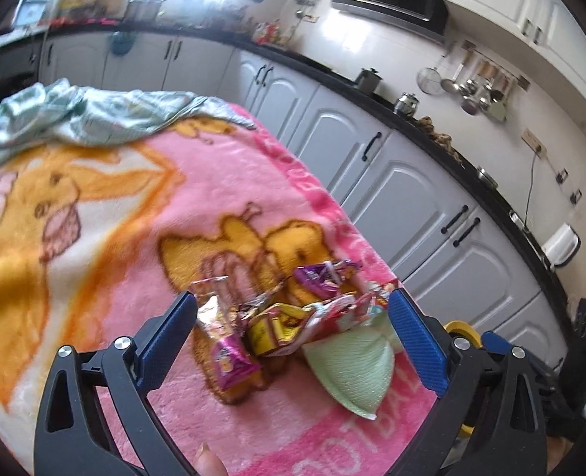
### Next: point 372,187 or the wrappers at 274,313, which is closer to the camera?
(A) the wrappers at 274,313
(B) point 372,187
(A) the wrappers at 274,313

### Along the viewing direction, how far away is point 298,284?
(A) 0.092 metres
(B) 0.149 metres
(C) 0.241 metres
(C) 0.241 metres

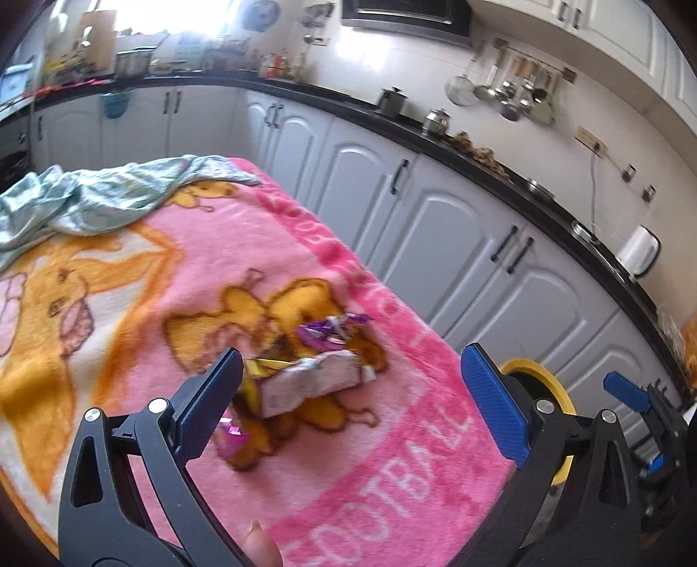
### Next: point 328,427 or the pink foil wrapper at 235,434, which is closer to the camera?
(A) the pink foil wrapper at 235,434
(B) point 328,427
(A) the pink foil wrapper at 235,434

### Along the viewing direction, how far away is the yellow-rimmed bin at 546,384?
(A) 0.723 metres
(B) 1.249 metres
(C) 2.159 metres
(D) 0.418 metres
(D) 0.418 metres

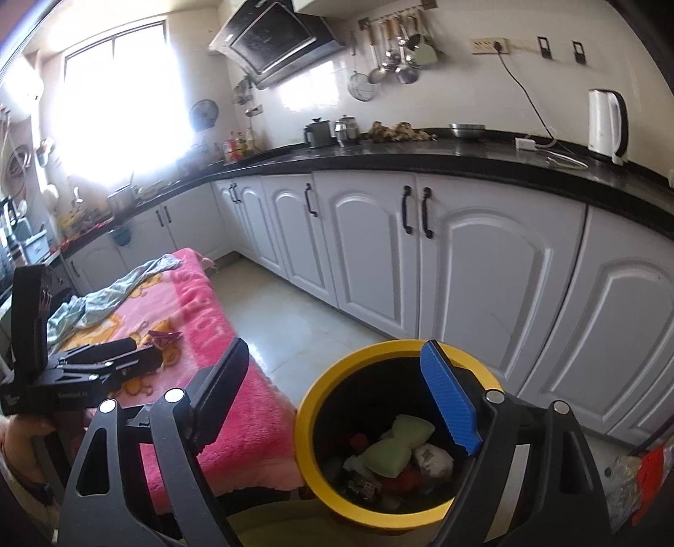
### Next: the purple wrapper at 164,336 or the bin at 307,425, which is closer to the camera?
(A) the bin
(B) the purple wrapper
(A) the bin

### Along the viewing direction, how far away is point 403,76?
(A) 3.505 metres
(B) 1.379 metres
(C) 2.198 metres
(D) 0.865 metres
(D) 0.865 metres

